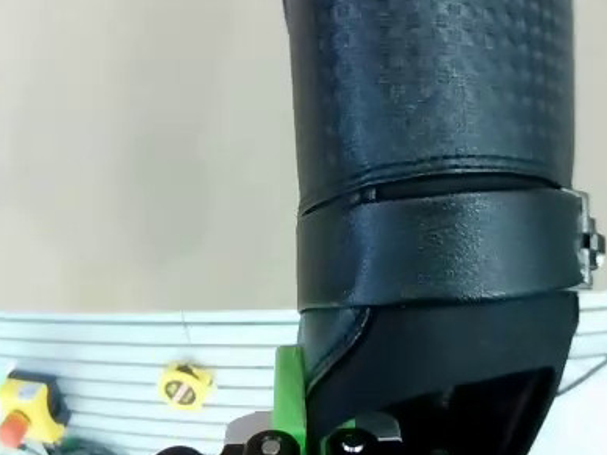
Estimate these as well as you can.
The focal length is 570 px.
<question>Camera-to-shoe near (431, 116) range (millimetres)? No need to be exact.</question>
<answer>95</answer>
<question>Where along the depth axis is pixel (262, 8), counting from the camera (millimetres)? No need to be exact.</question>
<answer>320</answer>
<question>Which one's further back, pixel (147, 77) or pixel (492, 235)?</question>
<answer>pixel (147, 77)</answer>
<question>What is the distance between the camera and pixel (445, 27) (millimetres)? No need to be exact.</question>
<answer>96</answer>
